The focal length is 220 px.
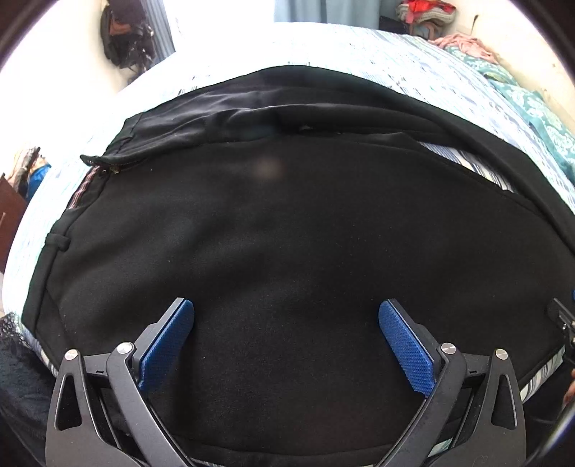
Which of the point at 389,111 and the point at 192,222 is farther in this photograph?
the point at 389,111

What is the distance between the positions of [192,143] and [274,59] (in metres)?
0.39

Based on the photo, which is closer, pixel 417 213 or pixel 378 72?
pixel 417 213

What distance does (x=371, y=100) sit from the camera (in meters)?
0.21

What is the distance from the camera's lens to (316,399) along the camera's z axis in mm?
81

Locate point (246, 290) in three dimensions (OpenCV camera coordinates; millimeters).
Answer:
(-19, 27, 110)

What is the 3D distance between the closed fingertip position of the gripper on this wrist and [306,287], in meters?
0.03

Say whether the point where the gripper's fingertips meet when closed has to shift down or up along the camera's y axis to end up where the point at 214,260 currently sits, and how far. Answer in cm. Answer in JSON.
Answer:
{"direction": "up", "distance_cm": 2.2}

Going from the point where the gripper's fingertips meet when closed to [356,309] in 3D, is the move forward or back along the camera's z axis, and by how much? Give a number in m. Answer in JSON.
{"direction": "back", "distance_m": 0.027}

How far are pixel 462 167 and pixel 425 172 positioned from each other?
56 mm

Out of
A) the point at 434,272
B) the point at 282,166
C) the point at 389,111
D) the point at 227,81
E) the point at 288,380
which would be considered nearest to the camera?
the point at 288,380

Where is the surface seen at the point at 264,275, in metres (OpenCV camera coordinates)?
(-0.010, 0.019, 0.113)

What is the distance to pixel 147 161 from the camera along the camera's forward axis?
16.4 centimetres

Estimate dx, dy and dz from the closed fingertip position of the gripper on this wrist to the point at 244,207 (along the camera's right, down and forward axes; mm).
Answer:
(-24, -53, 1)

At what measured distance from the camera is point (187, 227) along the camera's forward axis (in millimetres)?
126

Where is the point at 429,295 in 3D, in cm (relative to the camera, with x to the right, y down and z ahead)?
(8.1, 3.2, 10.2)

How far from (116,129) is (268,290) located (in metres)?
0.41

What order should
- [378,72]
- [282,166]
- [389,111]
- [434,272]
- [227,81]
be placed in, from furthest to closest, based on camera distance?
[378,72] → [227,81] → [389,111] → [282,166] → [434,272]

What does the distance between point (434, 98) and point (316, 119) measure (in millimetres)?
324

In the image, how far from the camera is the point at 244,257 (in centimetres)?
11.7

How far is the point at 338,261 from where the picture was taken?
11.4 centimetres

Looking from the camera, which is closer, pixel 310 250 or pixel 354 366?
pixel 354 366

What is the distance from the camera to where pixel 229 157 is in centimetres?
15.0

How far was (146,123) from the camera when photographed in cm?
22.4

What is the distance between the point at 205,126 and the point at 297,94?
13.3 centimetres

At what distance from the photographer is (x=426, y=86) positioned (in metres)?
0.32

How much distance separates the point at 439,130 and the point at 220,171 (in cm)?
23.9
